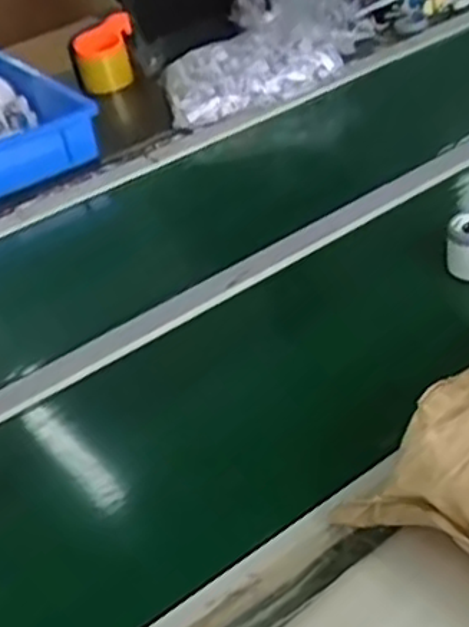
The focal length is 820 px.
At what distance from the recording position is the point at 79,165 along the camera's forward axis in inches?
48.45

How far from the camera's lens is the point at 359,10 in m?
1.514

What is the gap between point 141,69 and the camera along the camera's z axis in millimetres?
1474

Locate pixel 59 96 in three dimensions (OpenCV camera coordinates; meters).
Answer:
(-0.258, -0.313, 1.350)

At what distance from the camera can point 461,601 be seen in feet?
1.650

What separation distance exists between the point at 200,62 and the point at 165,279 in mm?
1107

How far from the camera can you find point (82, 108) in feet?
4.034

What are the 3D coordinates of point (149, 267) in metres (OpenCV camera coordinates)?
(-0.225, -0.112, 2.323)

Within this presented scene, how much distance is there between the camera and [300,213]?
223.2 cm

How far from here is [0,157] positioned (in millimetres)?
1160

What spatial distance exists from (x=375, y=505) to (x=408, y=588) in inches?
2.75

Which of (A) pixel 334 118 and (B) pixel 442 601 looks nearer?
(B) pixel 442 601

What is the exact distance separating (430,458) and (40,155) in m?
0.820

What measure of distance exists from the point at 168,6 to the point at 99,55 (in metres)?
0.683

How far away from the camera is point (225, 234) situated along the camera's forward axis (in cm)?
231.6

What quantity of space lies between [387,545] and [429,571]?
0.107ft

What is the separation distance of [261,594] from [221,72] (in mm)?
907

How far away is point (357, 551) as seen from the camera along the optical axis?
22.82 inches

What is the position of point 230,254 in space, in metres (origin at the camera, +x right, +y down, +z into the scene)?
(-0.007, -0.151, 2.355)
